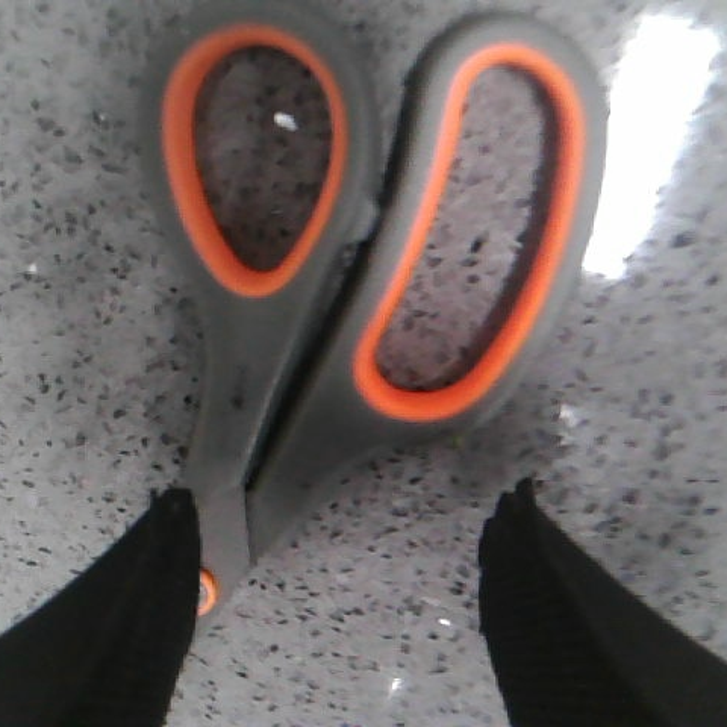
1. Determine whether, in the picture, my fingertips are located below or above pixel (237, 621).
above
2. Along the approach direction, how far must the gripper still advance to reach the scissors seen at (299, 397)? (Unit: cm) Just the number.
2.6
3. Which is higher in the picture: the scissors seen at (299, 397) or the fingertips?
the scissors seen at (299, 397)
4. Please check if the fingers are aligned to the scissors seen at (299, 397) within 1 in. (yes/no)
yes
